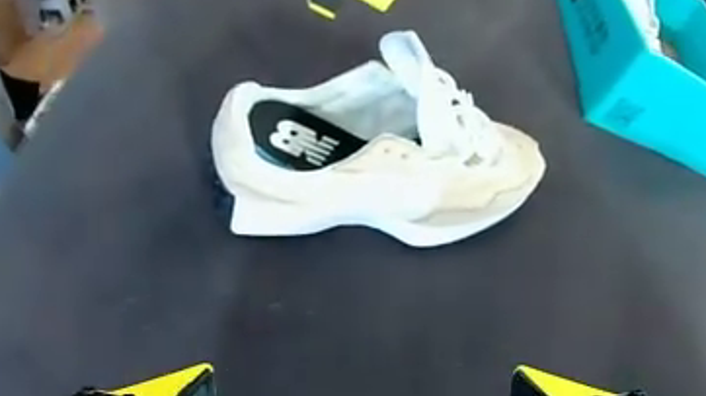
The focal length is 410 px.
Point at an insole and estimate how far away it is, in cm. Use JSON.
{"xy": [295, 139], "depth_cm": 29.6}
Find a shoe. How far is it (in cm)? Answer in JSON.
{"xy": [387, 149], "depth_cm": 26.2}
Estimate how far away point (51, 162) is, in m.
0.340
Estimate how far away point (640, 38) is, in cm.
34.4
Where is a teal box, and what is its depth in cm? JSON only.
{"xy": [695, 110], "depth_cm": 37.4}
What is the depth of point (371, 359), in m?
0.307
